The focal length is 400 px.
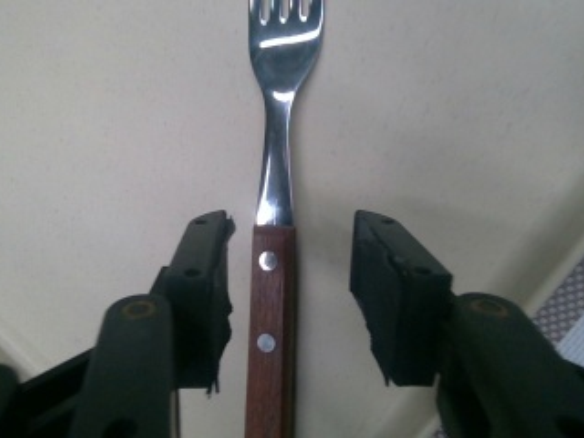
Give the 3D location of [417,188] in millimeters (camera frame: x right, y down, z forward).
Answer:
(38, -9, 125)

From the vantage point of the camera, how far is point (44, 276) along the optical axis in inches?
6.48

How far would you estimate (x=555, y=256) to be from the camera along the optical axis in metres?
0.117

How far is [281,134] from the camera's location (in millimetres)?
130

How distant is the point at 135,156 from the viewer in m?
0.148

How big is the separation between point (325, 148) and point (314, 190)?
1.4cm

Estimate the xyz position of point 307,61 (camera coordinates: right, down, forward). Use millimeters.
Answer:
(5, -50, 127)

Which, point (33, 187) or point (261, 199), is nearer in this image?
point (261, 199)

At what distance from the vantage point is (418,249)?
0.268ft

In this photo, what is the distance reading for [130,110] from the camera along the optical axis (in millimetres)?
148

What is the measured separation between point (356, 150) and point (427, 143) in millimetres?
21

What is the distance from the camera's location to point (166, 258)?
14.9 cm

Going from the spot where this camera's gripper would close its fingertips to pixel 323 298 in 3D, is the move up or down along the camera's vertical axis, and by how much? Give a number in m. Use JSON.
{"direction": "down", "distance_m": 0.020}

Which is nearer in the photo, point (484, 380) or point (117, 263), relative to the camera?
point (484, 380)

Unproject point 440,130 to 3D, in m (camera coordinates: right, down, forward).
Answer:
(0.044, -0.026, 0.122)

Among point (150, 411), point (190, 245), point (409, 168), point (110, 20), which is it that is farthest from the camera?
point (110, 20)

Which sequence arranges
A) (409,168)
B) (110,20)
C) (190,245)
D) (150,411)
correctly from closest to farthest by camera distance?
(150,411) → (190,245) → (409,168) → (110,20)

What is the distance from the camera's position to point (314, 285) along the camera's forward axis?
0.135 meters

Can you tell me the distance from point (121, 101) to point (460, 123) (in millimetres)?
120

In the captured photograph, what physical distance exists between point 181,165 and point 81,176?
0.047 meters

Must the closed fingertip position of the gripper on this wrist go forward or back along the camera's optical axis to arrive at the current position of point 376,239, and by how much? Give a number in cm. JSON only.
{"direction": "back", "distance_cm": 2.7}

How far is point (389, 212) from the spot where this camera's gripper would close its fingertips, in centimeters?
3.6

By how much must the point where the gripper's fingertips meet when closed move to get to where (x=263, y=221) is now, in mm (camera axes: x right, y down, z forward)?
(-8, -6, 15)

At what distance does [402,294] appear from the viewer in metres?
0.073

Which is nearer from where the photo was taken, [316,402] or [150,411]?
[150,411]

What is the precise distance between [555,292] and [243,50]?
12.2 cm

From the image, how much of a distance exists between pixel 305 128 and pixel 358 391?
0.089 metres
